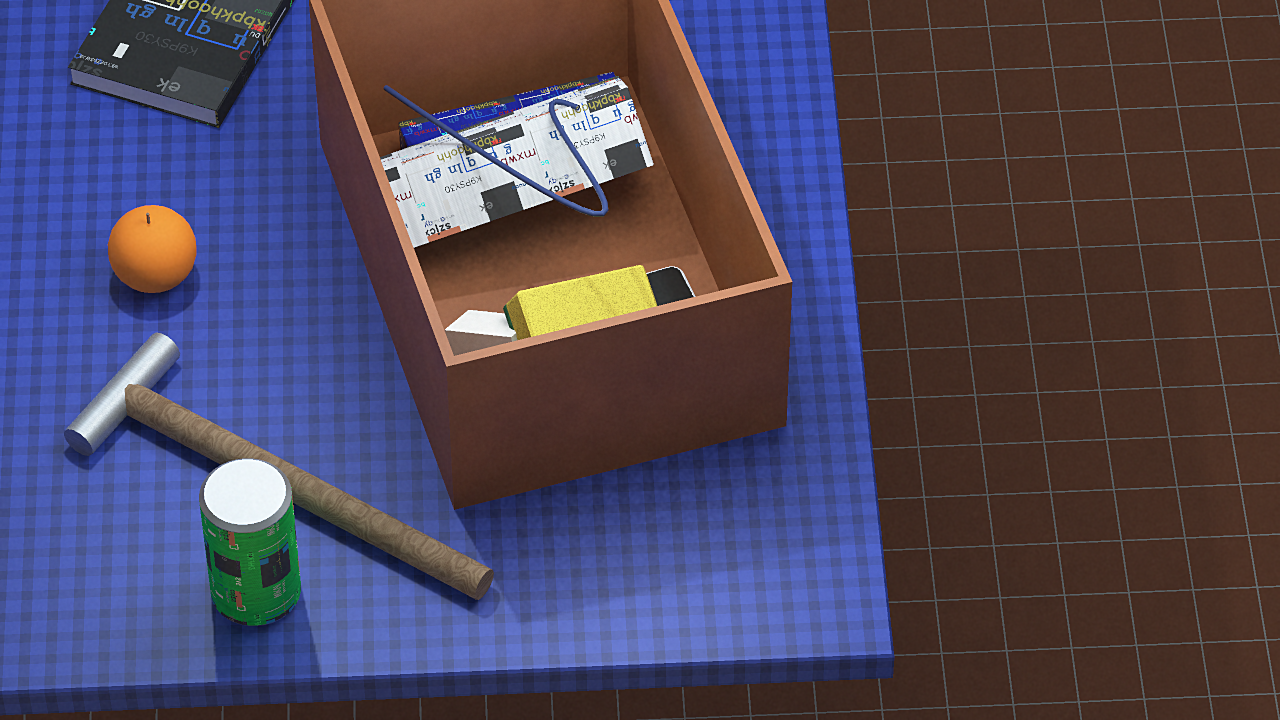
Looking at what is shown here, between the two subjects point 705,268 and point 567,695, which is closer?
point 705,268

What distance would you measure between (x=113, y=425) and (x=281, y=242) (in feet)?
0.73

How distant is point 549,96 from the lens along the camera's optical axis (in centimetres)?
358.6

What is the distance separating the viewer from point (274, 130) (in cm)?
361.9

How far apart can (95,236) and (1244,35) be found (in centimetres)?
153.7

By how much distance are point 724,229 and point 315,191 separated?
348 mm

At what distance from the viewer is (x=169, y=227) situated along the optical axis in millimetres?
3478

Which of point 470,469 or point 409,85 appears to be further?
point 409,85

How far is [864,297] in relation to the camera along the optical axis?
14.571 feet

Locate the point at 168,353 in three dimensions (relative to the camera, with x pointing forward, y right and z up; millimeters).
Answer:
(3450, -356, 5)

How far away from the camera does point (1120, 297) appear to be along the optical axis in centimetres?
444.1

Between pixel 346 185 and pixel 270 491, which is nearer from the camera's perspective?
pixel 270 491

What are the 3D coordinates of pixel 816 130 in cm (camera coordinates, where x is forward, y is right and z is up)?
(361.9, 14.0, 18.2)

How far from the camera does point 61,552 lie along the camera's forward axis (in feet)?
11.02

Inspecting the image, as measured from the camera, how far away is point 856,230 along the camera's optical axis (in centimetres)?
449.5

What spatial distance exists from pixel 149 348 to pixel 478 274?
0.864 feet

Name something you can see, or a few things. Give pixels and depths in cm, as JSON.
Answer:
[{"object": "hammer", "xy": [231, 447], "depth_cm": 339.0}]

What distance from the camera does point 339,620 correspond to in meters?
3.32
